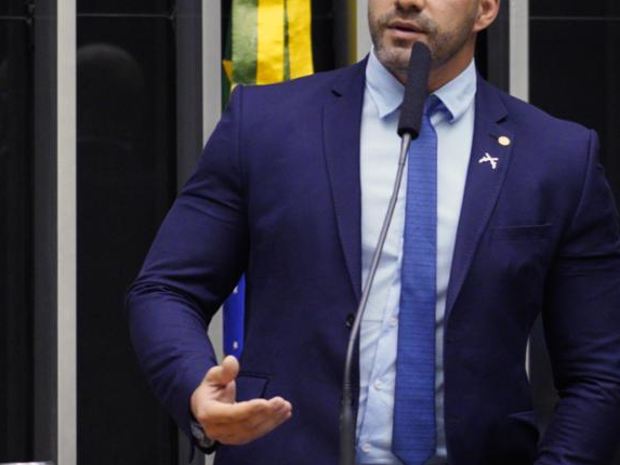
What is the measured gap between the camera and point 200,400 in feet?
13.8

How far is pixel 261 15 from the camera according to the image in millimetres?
7691

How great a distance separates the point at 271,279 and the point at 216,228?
0.45 feet

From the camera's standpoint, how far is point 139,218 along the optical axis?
33.3 feet

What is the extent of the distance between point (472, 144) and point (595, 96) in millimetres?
5531

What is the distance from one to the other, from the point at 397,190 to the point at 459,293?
0.57 m

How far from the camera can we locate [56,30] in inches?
379

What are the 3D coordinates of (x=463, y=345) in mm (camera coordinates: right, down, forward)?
(202, 149, 4798)

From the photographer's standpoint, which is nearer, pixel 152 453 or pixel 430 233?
pixel 430 233

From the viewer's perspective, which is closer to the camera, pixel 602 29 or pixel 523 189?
pixel 523 189

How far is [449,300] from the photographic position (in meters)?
4.77

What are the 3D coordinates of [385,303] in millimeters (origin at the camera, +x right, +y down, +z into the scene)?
(99, 93, 4769)

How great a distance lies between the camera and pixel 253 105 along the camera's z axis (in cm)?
515

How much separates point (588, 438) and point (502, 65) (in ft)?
16.3

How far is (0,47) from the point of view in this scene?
10.0 m

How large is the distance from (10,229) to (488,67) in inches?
54.9

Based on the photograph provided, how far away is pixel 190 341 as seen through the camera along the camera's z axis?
4.69m

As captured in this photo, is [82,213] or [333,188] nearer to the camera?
[333,188]

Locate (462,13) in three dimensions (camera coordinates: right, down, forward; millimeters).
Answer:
(214, -308, 5117)

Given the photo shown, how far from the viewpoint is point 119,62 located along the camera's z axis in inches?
400

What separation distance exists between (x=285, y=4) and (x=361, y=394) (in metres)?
3.10
